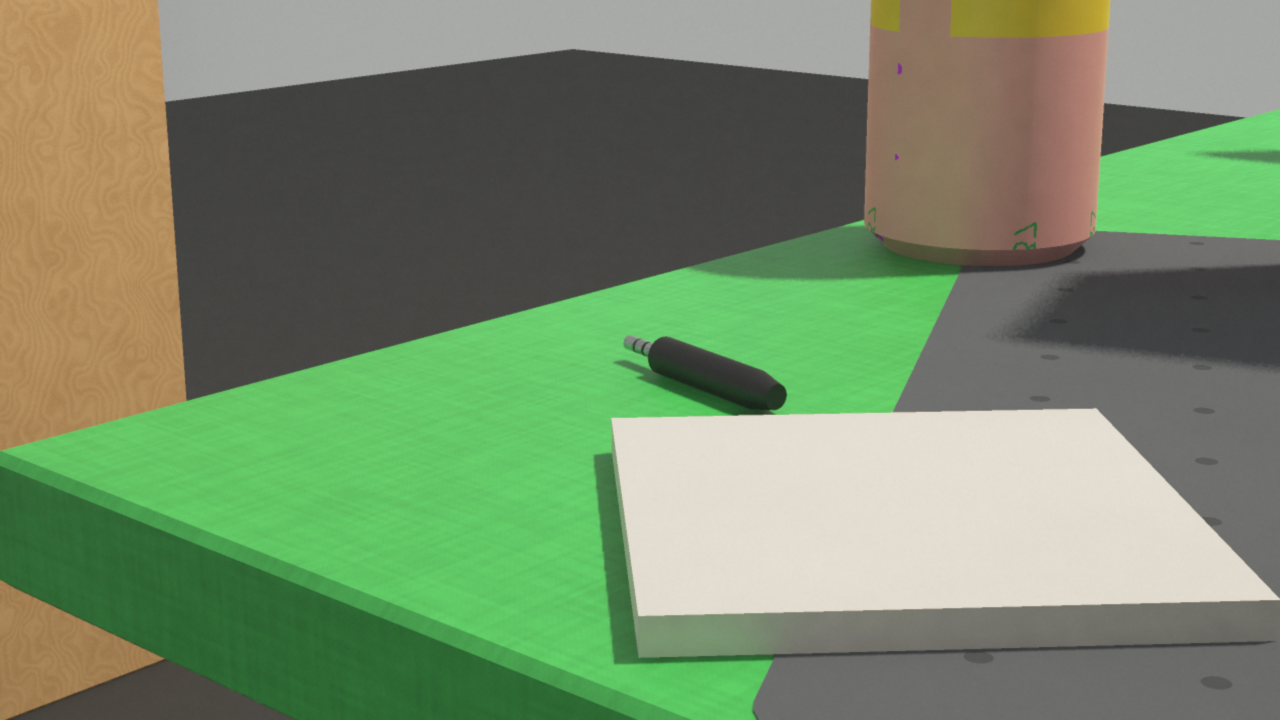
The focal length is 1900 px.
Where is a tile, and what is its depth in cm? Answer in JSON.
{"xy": [915, 537], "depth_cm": 31.4}
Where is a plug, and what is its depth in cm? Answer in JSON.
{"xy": [710, 372], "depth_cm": 41.1}
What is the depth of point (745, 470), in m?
0.346
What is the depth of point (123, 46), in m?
1.666
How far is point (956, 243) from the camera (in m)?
0.529
